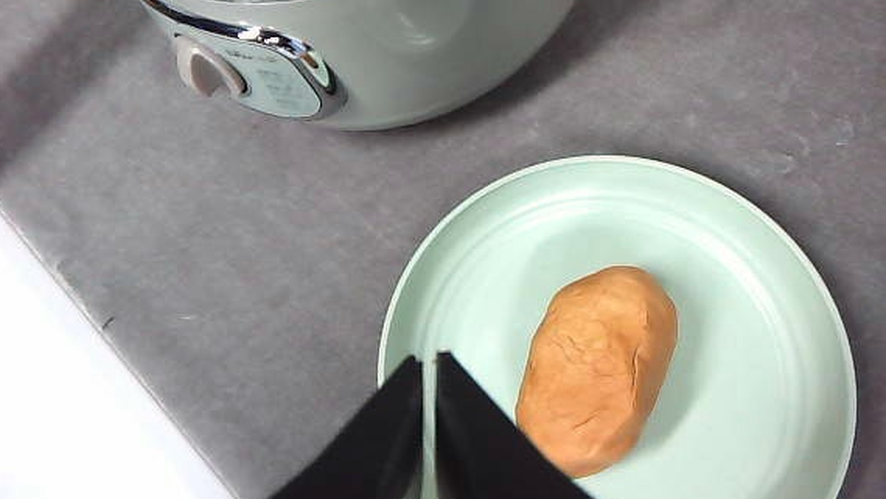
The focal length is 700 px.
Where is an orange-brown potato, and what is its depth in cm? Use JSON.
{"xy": [596, 366], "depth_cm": 27.6}
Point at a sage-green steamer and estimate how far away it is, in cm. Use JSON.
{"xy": [383, 8], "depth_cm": 28.8}
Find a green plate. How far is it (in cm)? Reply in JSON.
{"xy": [756, 257], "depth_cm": 31.6}
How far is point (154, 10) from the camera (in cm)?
32.6
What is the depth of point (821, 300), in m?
0.29
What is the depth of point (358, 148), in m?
0.40
